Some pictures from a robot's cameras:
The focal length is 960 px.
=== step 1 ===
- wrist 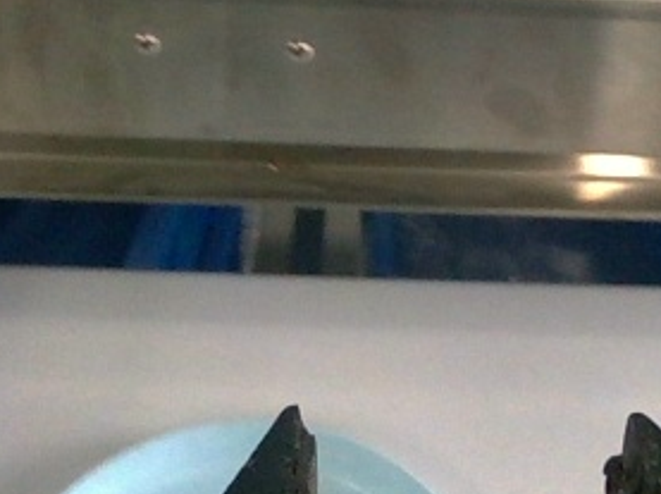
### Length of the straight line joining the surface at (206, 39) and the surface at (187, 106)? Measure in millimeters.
30 mm.

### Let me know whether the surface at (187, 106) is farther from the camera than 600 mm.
No.

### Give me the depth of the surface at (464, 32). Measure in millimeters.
348 mm.

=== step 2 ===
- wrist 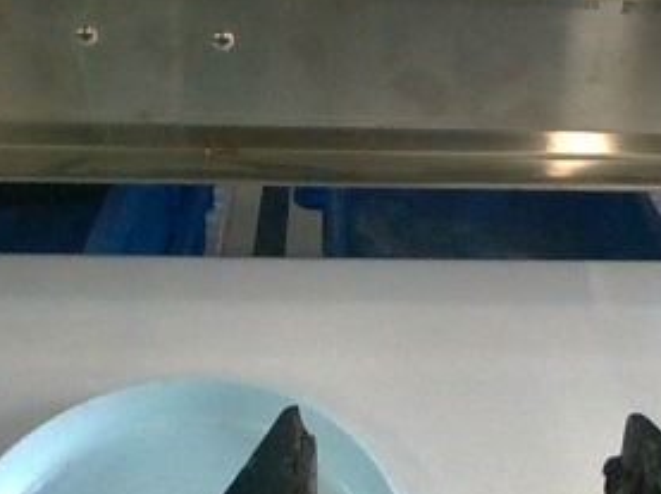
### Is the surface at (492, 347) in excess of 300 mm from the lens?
Yes.

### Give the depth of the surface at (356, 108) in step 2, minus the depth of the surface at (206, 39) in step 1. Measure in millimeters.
63 mm.

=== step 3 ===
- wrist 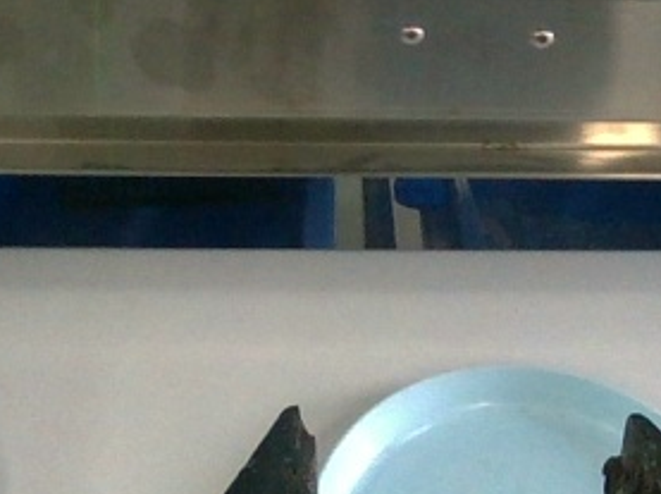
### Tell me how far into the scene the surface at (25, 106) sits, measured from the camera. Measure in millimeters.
425 mm.

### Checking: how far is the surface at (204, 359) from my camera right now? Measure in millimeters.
473 mm.

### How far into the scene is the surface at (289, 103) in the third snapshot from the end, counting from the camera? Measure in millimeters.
369 mm.

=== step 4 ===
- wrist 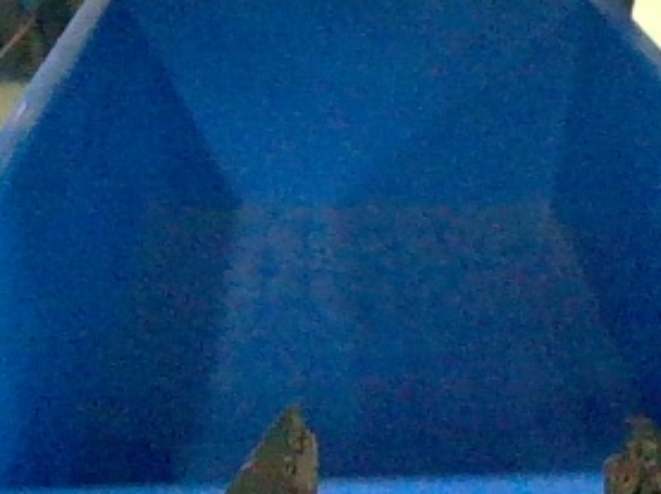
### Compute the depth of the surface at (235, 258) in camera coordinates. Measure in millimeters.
673 mm.

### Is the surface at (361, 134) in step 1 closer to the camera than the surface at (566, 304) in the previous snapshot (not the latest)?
Yes.

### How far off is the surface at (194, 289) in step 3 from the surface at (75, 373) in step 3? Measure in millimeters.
77 mm.

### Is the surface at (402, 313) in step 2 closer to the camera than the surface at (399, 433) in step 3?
No.

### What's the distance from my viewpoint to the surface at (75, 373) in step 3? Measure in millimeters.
464 mm.

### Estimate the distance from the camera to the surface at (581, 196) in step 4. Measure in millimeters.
661 mm.

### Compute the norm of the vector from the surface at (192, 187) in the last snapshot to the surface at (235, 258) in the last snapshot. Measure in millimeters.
80 mm.

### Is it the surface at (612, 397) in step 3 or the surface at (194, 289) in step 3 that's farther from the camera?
The surface at (194, 289) in step 3.

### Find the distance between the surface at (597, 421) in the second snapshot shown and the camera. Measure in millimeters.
444 mm.

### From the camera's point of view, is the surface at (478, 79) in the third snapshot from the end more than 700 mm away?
No.

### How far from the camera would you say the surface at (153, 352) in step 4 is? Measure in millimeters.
587 mm.

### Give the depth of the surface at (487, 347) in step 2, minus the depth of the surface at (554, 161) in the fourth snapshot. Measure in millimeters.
-239 mm.

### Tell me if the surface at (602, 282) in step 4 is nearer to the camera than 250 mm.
No.

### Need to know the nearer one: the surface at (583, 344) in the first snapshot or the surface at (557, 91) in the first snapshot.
The surface at (557, 91) in the first snapshot.

